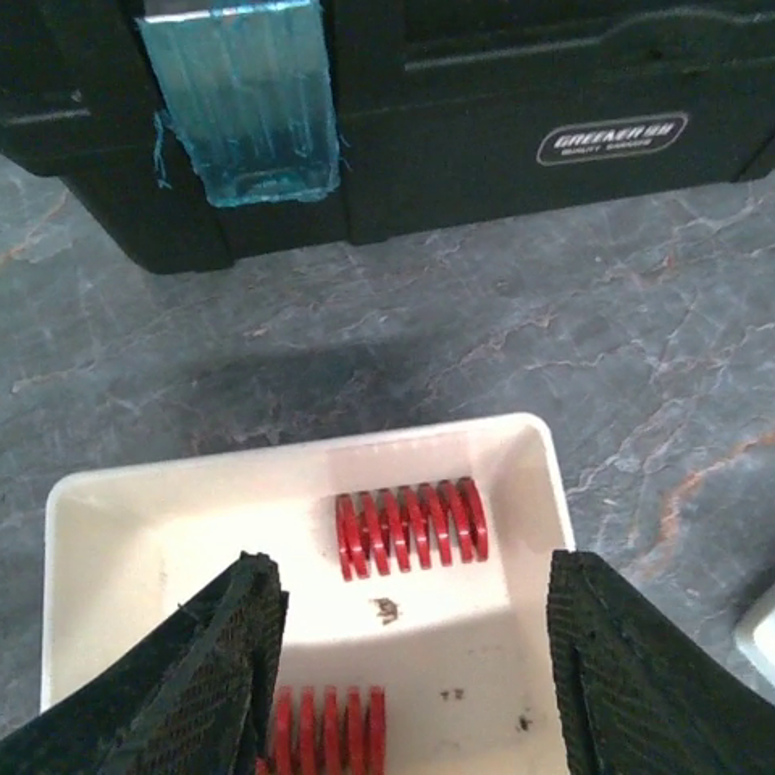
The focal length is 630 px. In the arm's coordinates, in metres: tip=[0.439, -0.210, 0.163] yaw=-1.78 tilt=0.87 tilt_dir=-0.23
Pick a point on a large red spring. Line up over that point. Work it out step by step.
Large red spring: at (389, 525)
Going straight down, the gripper lands at: (418, 653)
Error right in the picture ≈ -0.009 m
Error up in the picture ≈ 0.040 m
Picture right, in the arm's axes = (cos(yaw), sin(yaw)) = (cos(-1.78), sin(-1.78)) = (-0.208, -0.978)
Picture up, in the arm's axes = (-sin(yaw), cos(yaw)) = (0.978, -0.208)
Move = error right × picture right + error up × picture up = -0.009 × (-0.208, -0.978) + 0.040 × (0.978, -0.208) = (0.041, 0.000) m
Target = tip + move = (0.439, -0.210) + (0.041, 0.000) = (0.480, -0.210) m
Length of the move = √(0.041² + 0.000²) = 0.041 m
Already lined up (within 0.02 m)? 0.041 ≥ 0.02, so no
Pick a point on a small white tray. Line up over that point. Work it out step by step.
Small white tray: at (142, 533)
Going straight down, the gripper lands at: (418, 653)
Error right in the picture ≈ -0.098 m
Error up in the picture ≈ 0.038 m
Picture right, in the arm's axes = (cos(yaw), sin(yaw)) = (cos(-1.78), sin(-1.78)) = (-0.208, -0.978)
Picture up, in the arm's axes = (-sin(yaw), cos(yaw)) = (0.978, -0.208)
Move = error right × picture right + error up × picture up = -0.098 × (-0.208, -0.978) + 0.038 × (0.978, -0.208) = (0.058, 0.088) m
Target = tip + move = (0.439, -0.210) + (0.058, 0.088) = (0.497, -0.122) m
Length of the move = √(0.058² + 0.088²) = 0.105 m
Already lined up (within 0.02 m)? 0.105 ≥ 0.02, so no
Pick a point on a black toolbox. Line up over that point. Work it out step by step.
Black toolbox: at (483, 108)
Going straight down, the gripper lands at: (418, 653)
Error right in the picture ≈ 0.022 m
Error up in the picture ≈ 0.171 m
Picture right, in the arm's axes = (cos(yaw), sin(yaw)) = (cos(-1.78), sin(-1.78)) = (-0.208, -0.978)
Picture up, in the arm's axes = (-sin(yaw), cos(yaw)) = (0.978, -0.208)
Move = error right × picture right + error up × picture up = 0.022 × (-0.208, -0.978) + 0.171 × (0.978, -0.208) = (0.163, -0.057) m
Target = tip + move = (0.439, -0.210) + (0.163, -0.057) = (0.602, -0.267) m
Length of the move = √(0.163² + (-0.057)²) = 0.173 m
Already lined up (within 0.02 m)? 0.173 ≥ 0.02, so no
